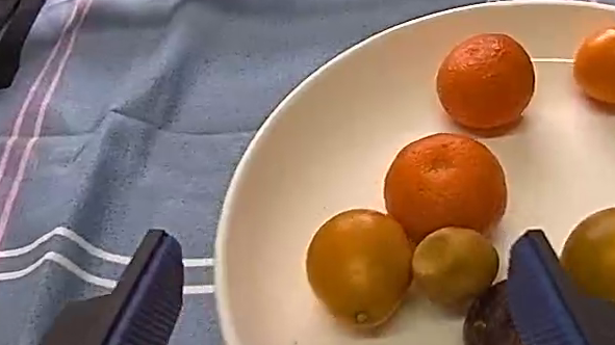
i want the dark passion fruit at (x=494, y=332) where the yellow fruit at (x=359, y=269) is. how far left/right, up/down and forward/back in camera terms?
4.2 centimeters to the left, 1.7 centimeters up, 1.6 centimeters forward

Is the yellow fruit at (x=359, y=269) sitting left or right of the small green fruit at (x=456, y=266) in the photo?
left

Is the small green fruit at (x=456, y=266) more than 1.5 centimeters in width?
yes

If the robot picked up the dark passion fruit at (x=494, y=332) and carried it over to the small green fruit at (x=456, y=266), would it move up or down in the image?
up

